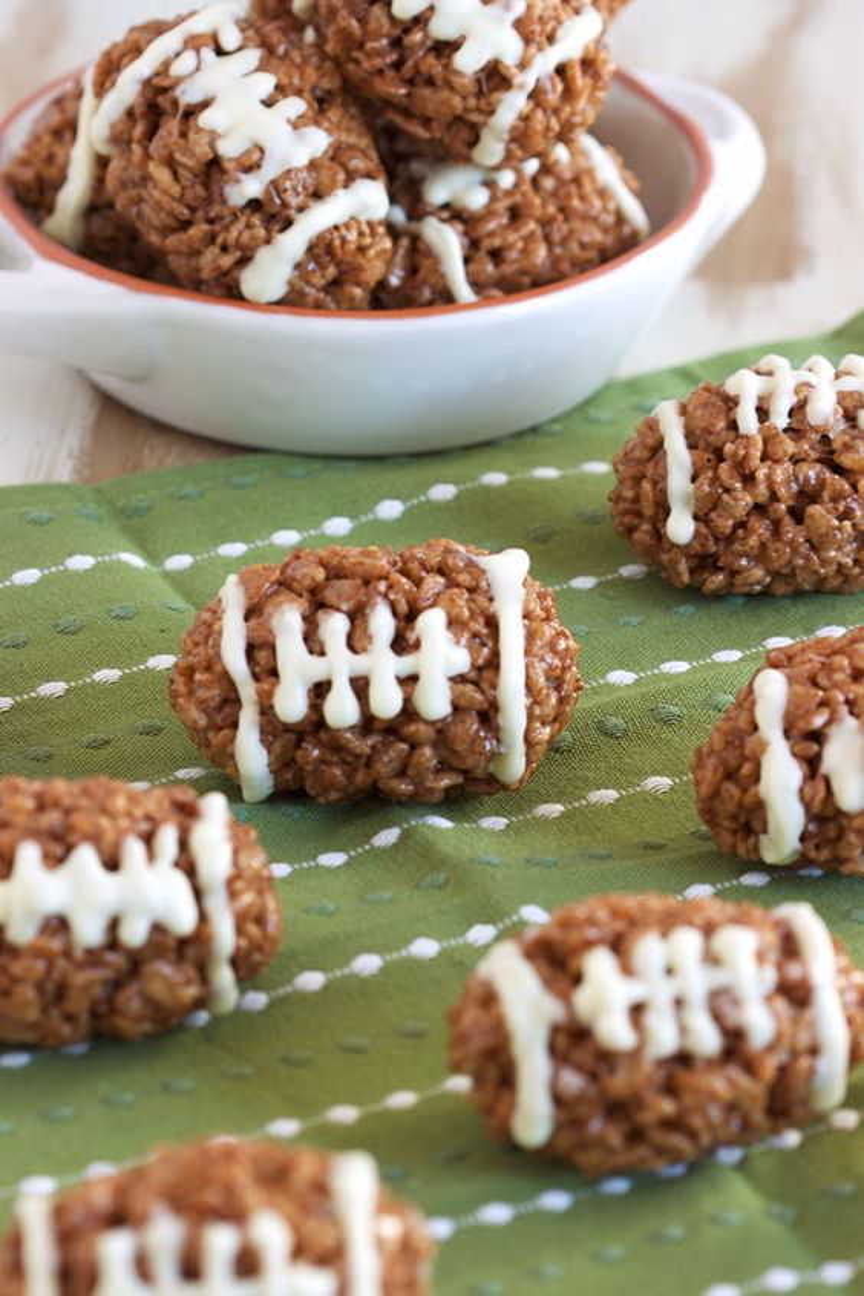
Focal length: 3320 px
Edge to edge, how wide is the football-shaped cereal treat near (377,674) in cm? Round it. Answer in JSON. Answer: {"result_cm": 5}
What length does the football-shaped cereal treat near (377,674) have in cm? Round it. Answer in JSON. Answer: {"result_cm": 7}
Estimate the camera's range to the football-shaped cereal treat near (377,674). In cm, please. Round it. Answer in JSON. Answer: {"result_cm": 60}
